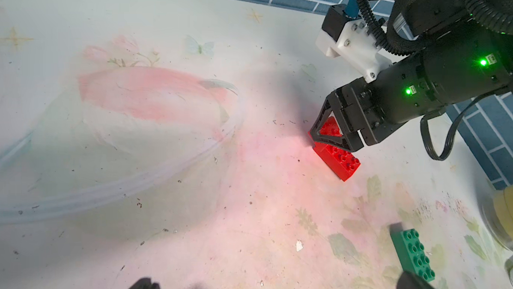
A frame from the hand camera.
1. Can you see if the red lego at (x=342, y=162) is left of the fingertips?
nope
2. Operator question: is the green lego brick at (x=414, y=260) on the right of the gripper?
yep
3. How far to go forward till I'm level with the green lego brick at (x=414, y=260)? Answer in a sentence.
The approach depth from the fingertips to the green lego brick at (x=414, y=260) is about 16.7cm.
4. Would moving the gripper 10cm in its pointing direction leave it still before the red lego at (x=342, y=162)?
yep
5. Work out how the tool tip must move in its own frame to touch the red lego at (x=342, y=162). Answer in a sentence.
In gripper coordinates, the offset from the fingertips to the red lego at (x=342, y=162) is 8.8cm right, 9.7cm down and 23.0cm forward.
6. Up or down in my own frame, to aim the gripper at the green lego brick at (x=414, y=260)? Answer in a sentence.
For pointing at the green lego brick at (x=414, y=260), the required vertical shift in the gripper's own frame is down.
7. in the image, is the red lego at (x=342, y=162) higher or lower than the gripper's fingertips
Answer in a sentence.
The red lego at (x=342, y=162) is higher in the image.
